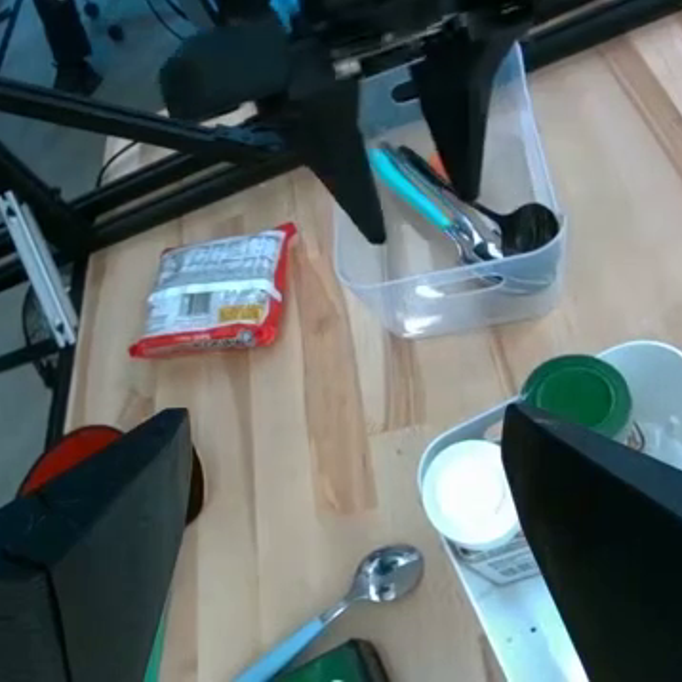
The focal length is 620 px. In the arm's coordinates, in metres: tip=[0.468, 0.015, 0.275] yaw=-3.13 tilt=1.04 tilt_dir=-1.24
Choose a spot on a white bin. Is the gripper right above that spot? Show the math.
White bin: at (679, 410)
Where the gripper would land: (575, 645)
Error right in the picture ≈ 0.076 m
Error up in the picture ≈ 0.095 m
Picture right, in the arm's axes = (cos(yaw), sin(yaw)) = (cos(-3.13), sin(-3.13)) = (-1.000, -0.012)
Picture up, in the arm's axes = (-sin(yaw), cos(yaw)) = (0.012, -1.000)
Move = error right · picture right + error up · picture up = 0.076 · (-1.000, -0.012) + 0.095 · (0.012, -1.000) = (-0.075, -0.096) m
New position = tip + move = (0.468, 0.015) + (-0.075, -0.096) = (0.393, -0.081) m
Length of the move = √((-0.075)² + (-0.096)²) = 0.122 m
Lined up (within 0.02 m)? 0.122 ≥ 0.02, so no
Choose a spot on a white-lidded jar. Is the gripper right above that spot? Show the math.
White-lidded jar: at (475, 486)
Where the gripper would land: (575, 645)
Error right in the picture ≈ -0.014 m
Error up in the picture ≈ 0.047 m
Picture right, in the arm's axes = (cos(yaw), sin(yaw)) = (cos(-3.13), sin(-3.13)) = (-1.000, -0.012)
Picture up, in the arm's axes = (-sin(yaw), cos(yaw)) = (0.012, -1.000)
Move = error right · picture right + error up · picture up = -0.014 · (-1.000, -0.012) + 0.047 · (0.012, -1.000) = (0.015, -0.047) m
New position = tip + move = (0.468, 0.015) + (0.015, -0.047) = (0.483, -0.032) m
Length of the move = √(0.015² + (-0.047)²) = 0.049 m
Lined up (within 0.02 m)? 0.049 ≥ 0.02, so no
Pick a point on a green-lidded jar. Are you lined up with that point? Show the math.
Green-lidded jar: at (576, 393)
Where the gripper would land: (575, 645)
Error right in the picture ≈ 0.033 m
Error up in the picture ≈ 0.081 m
Picture right, in the arm's axes = (cos(yaw), sin(yaw)) = (cos(-3.13), sin(-3.13)) = (-1.000, -0.012)
Picture up, in the arm's axes = (-sin(yaw), cos(yaw)) = (0.012, -1.000)
Move = error right · picture right + error up · picture up = 0.033 · (-1.000, -0.012) + 0.081 · (0.012, -1.000) = (-0.032, -0.081) m
New position = tip + move = (0.468, 0.015) + (-0.032, -0.081) = (0.436, -0.066) m
Length of the move = √((-0.032)² + (-0.081)²) = 0.087 m
Lined up (within 0.02 m)? 0.087 ≥ 0.02, so no
